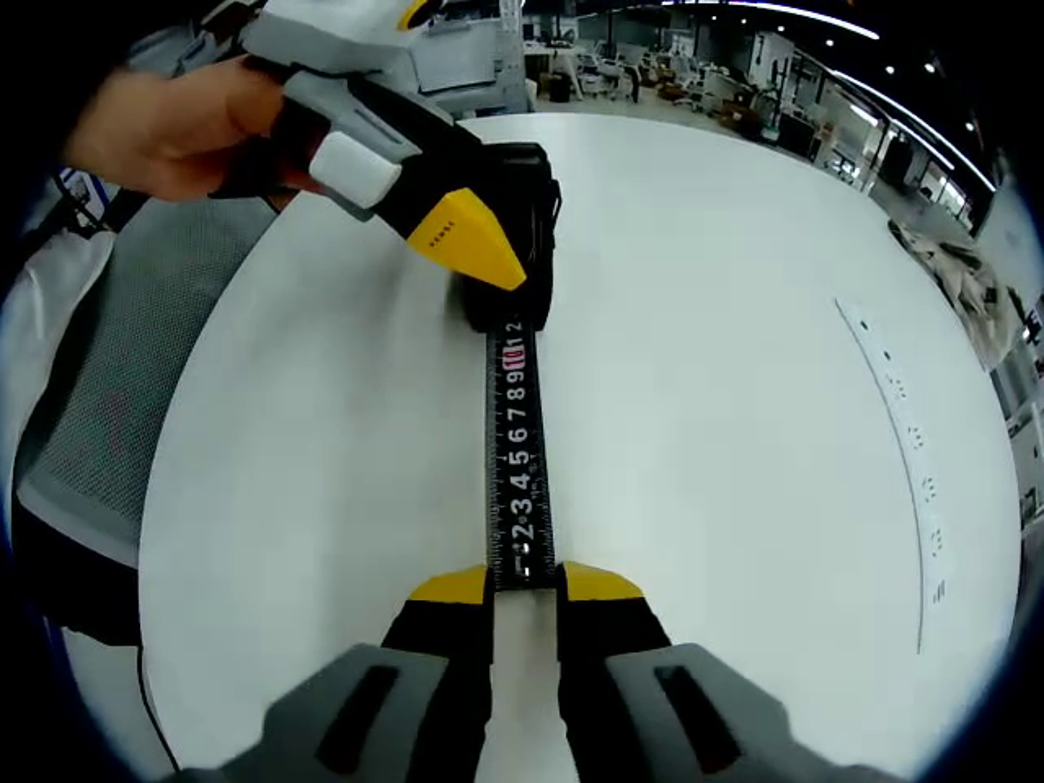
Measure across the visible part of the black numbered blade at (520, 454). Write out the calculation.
Physical size ≈ 2.2 cm
Edge pixels: (487, 456), (544, 453)
Size in pixels = √((544 - 487)² + (456 - 453)²) = 57 px
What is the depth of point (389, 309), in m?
0.198
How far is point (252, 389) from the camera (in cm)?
17.6
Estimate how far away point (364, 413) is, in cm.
16.4
